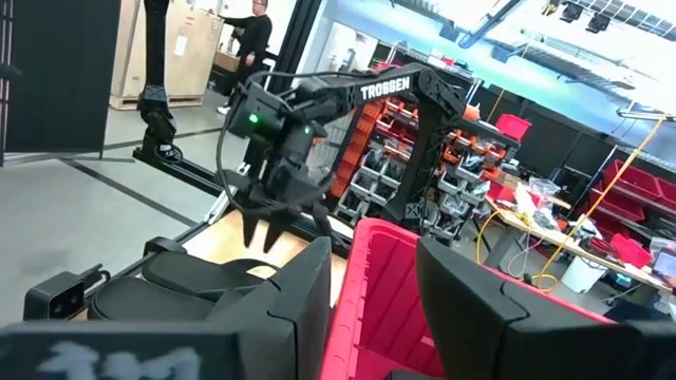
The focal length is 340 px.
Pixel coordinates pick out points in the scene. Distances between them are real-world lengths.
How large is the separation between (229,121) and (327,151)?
2396 millimetres

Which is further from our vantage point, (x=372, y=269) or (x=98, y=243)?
(x=98, y=243)

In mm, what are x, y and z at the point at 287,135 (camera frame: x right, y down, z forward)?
(-77, -84, 508)

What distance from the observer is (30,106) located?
6.047 feet

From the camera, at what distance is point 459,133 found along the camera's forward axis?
2.158 meters

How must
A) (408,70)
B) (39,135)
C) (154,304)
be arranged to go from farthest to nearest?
(39,135)
(408,70)
(154,304)

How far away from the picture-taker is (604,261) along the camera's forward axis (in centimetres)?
221.5

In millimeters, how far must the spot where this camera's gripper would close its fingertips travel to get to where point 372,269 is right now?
403

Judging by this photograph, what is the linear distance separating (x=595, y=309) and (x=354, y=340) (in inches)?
149.30

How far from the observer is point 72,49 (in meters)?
1.911

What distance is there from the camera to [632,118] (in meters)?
4.259

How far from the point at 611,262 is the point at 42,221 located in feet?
10.698

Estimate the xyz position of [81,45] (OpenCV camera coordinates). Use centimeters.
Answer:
(-148.3, -84.1, 194.7)

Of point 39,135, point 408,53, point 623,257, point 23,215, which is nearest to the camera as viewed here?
point 23,215

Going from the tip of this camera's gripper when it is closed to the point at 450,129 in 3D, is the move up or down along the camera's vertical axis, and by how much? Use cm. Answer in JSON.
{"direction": "up", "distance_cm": 13.9}

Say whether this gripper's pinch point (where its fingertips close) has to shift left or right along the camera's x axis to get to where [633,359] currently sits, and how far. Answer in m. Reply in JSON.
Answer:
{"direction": "right", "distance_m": 0.021}

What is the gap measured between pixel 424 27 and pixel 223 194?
467.6 centimetres

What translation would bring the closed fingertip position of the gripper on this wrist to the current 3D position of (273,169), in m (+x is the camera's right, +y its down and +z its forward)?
(-0.107, -0.051, 0.391)

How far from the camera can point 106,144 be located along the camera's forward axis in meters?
2.466

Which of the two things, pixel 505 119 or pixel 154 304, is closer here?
pixel 154 304

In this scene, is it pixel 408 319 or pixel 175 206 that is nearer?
pixel 408 319

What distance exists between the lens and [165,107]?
75.4 cm

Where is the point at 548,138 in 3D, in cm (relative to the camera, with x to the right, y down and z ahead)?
(260.0, -66.0, 421.4)

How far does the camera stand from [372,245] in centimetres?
48.6

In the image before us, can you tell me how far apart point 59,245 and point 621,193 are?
16.501 ft

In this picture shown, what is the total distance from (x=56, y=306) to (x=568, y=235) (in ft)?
8.702

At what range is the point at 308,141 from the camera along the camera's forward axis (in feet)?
1.691
